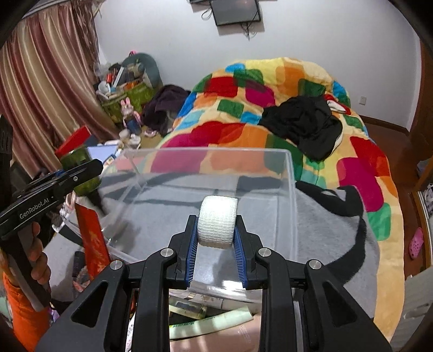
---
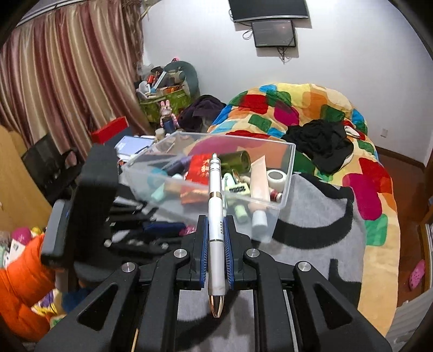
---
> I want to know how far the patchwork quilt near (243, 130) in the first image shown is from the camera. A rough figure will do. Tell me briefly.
About 457 mm from the camera.
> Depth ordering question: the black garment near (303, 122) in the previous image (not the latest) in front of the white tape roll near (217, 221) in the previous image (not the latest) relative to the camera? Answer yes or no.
No.
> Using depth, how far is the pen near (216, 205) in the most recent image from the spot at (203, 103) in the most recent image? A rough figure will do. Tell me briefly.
Approximately 1066 mm.
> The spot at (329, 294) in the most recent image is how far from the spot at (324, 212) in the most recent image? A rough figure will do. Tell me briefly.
Looks like 211 mm.
